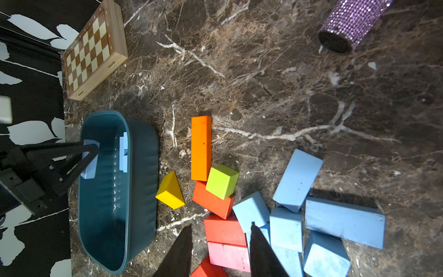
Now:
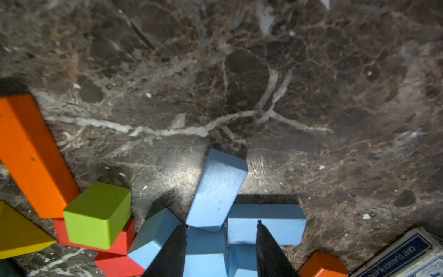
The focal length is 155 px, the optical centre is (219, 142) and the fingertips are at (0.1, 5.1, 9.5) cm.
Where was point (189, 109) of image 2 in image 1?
[285, 124]
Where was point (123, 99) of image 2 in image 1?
[250, 119]
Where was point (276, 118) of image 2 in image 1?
[346, 130]
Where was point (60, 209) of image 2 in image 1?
[203, 175]
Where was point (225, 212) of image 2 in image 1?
[304, 193]
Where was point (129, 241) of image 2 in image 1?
[229, 209]
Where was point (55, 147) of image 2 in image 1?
[210, 142]
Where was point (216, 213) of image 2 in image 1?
[297, 192]
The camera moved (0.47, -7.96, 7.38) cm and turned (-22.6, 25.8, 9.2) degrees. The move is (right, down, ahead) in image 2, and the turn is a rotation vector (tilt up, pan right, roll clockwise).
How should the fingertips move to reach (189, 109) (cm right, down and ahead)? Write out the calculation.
Same point in image 1: (285, 124)
Lens distortion: small
With the camera's turn undone = (285, 124) rotated by (22.6, -25.8, -9.2) degrees = (206, 53)
Disparity in y = 53 - 109 = -56 px
Pixels from centre = 53 - 142 = -89 px
Depth = (focal length · move down - pixels from centre · move ahead) / disparity = (155 · (-7.96) - (-89) · 7.38) / (-56) = (-1233.8 - (-656.82)) / (-56) = -576.98 / (-56) = 10.3 cm
Right of the camera ≈ -2.0 cm
Down from the camera ≈ -2.0 cm
Offset = (right, down, depth) - fingertips = (-2.0, -2.0, 10.3) - (0.1, 5.1, 9.5) = (-2.1, -7.1, 0.8) cm
Would the fingertips close on that exact spot? no
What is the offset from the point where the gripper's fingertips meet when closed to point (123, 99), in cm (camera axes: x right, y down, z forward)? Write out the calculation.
Same point in image 1: (250, 119)
Lens distortion: small
With the camera's turn undone = (250, 119) rotated by (22.6, -25.8, -9.2) degrees = (167, 47)
Disparity in y = 47 - 99 = -52 px
Pixels from centre = 47 - 142 = -95 px
Depth = (focal length · move down - pixels from centre · move ahead) / disparity = (155 · (-7.96) - (-95) · 7.38) / (-52) = (-1233.8 - (-701.1)) / (-52) = -532.7 / (-52) = 10.2 cm
Right of the camera ≈ -6.3 cm
Down from the camera ≈ -2.6 cm
Offset = (right, down, depth) - fingertips = (-6.3, -2.6, 10.2) - (0.1, 5.1, 9.5) = (-6.4, -7.7, 0.7) cm
Would the fingertips close on that exact spot? no
